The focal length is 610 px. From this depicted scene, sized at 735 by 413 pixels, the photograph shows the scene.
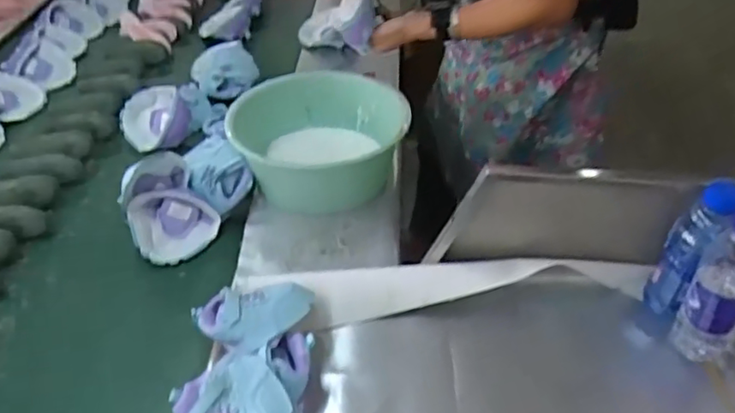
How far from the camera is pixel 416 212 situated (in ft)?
5.952

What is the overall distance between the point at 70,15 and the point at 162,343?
114.4cm

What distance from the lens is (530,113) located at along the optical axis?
1185 mm

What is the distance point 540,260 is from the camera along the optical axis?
2.787 ft

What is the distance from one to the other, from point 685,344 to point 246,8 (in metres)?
1.316

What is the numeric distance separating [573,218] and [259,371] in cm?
45.8

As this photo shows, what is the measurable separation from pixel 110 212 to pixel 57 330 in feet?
0.858

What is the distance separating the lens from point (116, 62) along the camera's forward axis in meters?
1.406

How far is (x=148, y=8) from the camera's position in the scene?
65.51 inches

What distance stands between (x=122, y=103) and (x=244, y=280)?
55.8cm

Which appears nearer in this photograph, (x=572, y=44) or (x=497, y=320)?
(x=497, y=320)

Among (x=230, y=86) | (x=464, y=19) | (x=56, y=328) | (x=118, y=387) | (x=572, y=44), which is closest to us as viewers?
(x=118, y=387)

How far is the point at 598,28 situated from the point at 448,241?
1.845 ft

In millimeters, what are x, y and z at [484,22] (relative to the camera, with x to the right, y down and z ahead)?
(187, -294, 983)

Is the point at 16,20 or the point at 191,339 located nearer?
the point at 191,339

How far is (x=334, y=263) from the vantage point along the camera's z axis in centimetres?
93.3

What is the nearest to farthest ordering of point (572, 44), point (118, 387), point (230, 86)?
point (118, 387)
point (572, 44)
point (230, 86)

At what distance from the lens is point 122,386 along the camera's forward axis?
2.567 ft

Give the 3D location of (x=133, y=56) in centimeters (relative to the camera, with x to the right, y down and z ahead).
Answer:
(-54.2, -34.8, 141.9)

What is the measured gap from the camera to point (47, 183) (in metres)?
1.038

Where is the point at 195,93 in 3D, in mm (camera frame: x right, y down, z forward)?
(-370, -243, 1322)

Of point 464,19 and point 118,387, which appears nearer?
point 118,387

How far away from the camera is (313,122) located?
120.9cm
